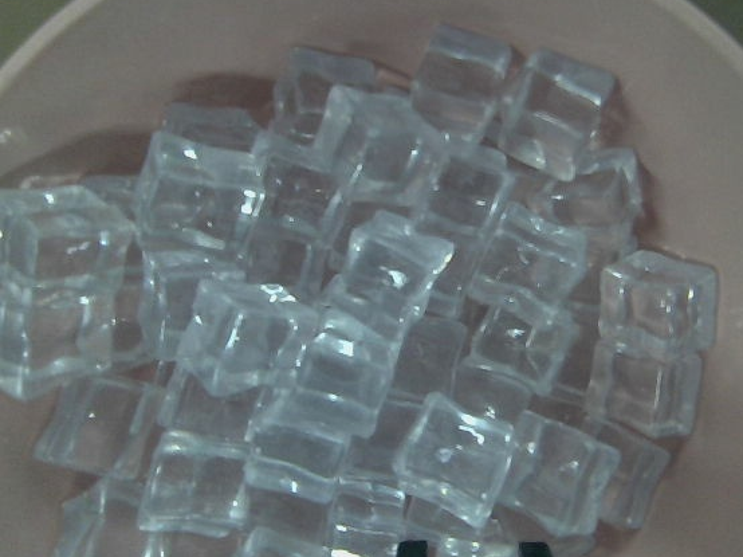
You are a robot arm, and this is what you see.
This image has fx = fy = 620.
<question>Along the viewing direction, how far away is the ice at column 553, row 112? No need to be exact. Answer in a sentence.</question>
<answer>It's about 0.16 m away.</answer>
<question>Is the ice at column 553, row 112 small enough across to fit a 0.01 m opening?</question>
<answer>no</answer>
